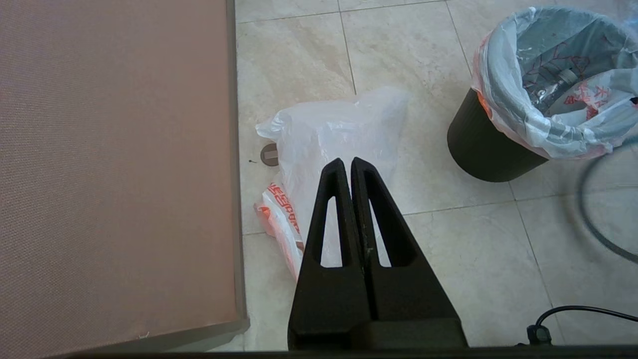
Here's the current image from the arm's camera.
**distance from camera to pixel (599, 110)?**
Roughly 50.0 cm

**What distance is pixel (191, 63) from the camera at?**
Roughly 55.0 cm

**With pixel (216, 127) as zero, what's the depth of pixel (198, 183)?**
Roughly -12.6 cm

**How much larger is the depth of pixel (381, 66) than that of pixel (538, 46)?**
Roughly 28.1 cm

